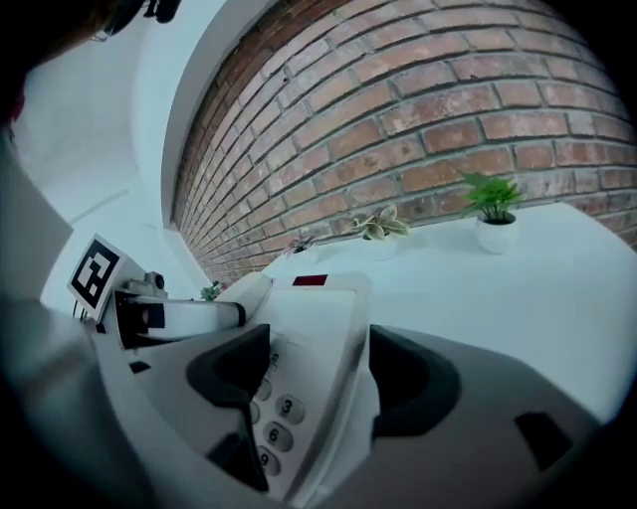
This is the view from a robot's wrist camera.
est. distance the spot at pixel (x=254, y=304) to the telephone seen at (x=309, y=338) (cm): 7.4
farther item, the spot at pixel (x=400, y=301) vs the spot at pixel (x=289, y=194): spot at pixel (x=289, y=194)
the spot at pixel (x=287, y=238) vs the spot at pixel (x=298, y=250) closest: spot at pixel (x=298, y=250)
